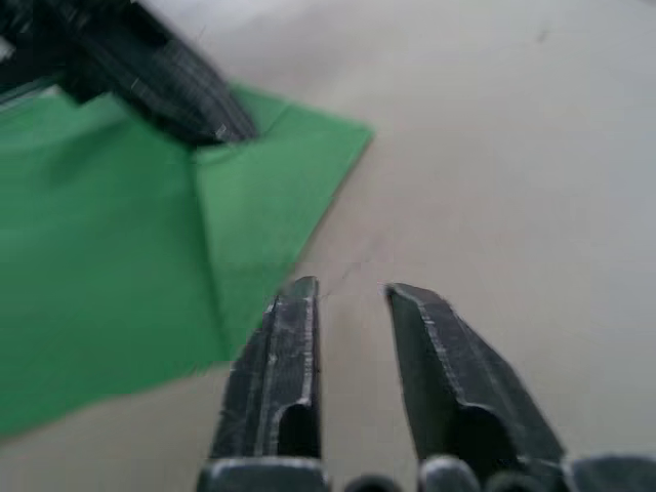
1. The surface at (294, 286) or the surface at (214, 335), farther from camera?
The surface at (214, 335).
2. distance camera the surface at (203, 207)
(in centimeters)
Approximately 14.2 centimetres.
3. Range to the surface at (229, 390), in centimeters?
Approximately 6.1 centimetres.
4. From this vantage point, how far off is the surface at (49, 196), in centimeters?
Approximately 15.5 centimetres.
